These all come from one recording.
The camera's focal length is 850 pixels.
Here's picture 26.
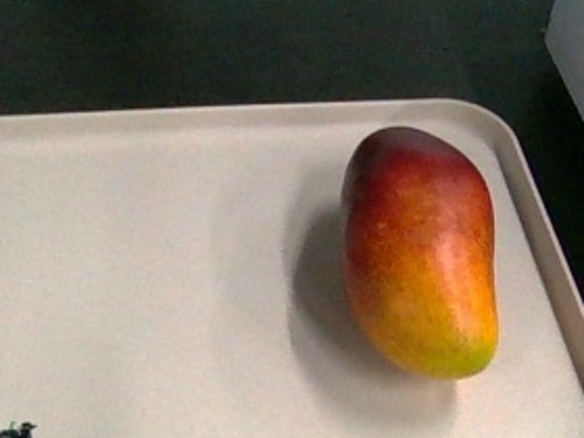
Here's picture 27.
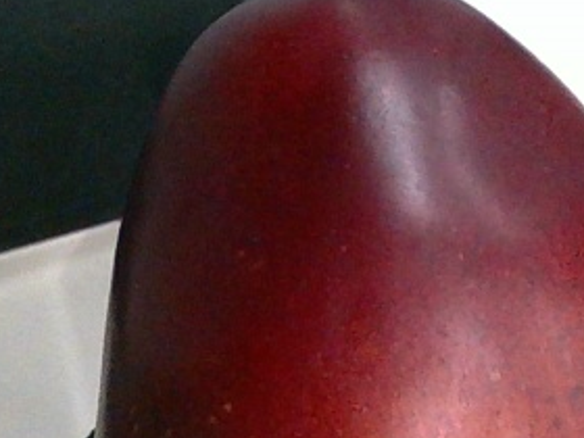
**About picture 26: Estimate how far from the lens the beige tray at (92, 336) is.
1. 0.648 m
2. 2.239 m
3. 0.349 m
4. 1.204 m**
3

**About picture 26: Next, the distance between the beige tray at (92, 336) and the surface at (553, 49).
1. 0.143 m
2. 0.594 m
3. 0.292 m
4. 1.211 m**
3

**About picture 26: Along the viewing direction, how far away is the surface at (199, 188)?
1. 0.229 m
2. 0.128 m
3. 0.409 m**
3

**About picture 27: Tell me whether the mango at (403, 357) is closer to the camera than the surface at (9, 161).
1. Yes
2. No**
1

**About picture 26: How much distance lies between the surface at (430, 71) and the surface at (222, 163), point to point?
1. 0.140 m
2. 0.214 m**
1

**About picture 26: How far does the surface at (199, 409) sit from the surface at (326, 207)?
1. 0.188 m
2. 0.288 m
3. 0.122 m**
3

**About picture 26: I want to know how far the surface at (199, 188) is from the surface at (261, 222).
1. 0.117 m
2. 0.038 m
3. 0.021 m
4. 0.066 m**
2

